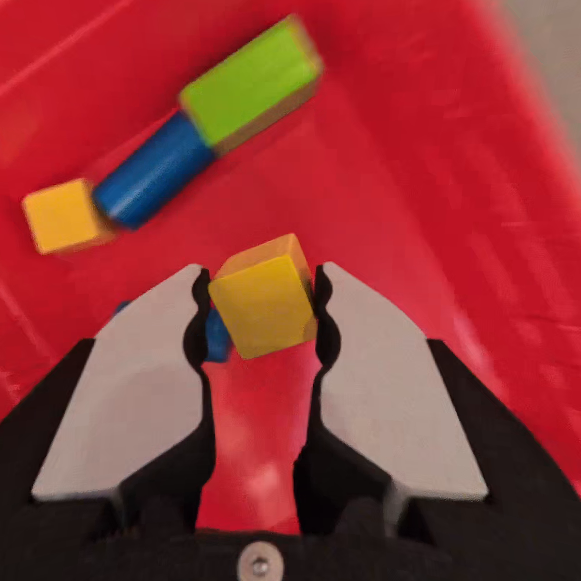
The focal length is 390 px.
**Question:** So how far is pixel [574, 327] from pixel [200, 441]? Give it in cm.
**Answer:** My estimate is 15.4 cm.

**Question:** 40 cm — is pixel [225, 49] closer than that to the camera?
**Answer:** Yes.

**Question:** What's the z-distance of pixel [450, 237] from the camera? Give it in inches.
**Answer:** Looks like 7.9 in.

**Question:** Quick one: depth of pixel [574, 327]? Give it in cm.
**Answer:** Looks like 15.8 cm.

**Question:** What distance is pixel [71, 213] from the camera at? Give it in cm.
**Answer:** Depth: 18.9 cm.

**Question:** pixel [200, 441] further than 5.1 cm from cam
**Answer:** Yes.

